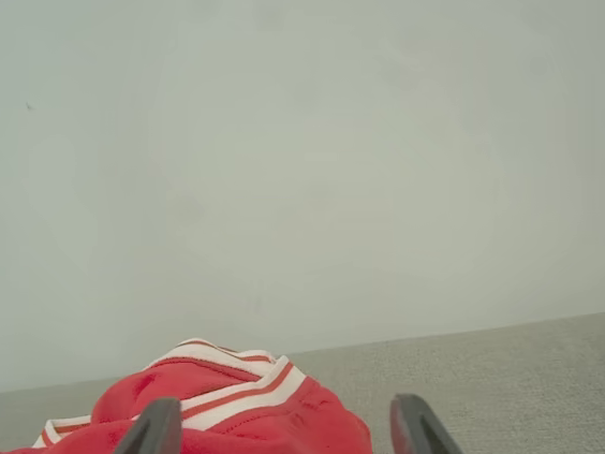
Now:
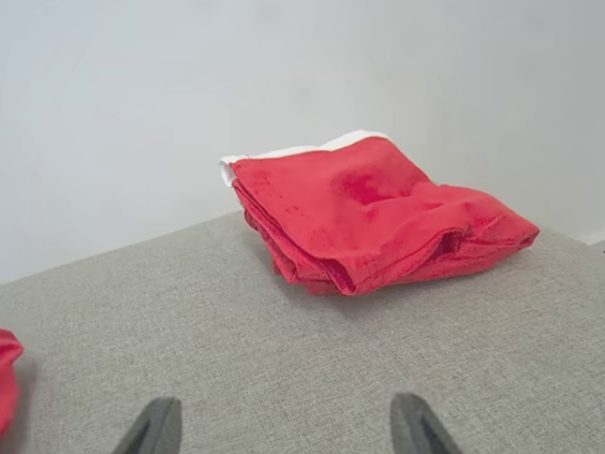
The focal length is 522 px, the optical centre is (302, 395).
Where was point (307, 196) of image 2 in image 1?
out of view
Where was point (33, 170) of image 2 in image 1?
[365, 243]
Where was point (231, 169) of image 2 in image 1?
out of view
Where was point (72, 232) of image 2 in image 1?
[381, 304]
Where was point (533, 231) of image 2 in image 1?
out of view
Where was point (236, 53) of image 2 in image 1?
[602, 150]
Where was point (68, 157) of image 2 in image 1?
[400, 235]
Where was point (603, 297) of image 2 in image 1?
out of view
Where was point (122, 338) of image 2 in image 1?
out of view
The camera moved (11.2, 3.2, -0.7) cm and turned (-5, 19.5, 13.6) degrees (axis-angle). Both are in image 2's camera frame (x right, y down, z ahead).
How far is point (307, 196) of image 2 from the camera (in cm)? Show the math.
In image 1: out of view, so can't triangulate
Estimated depth ≈ 29.7 cm
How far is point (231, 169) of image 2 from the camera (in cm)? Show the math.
In image 1: out of view, so can't triangulate
Estimated depth ≈ 32.9 cm
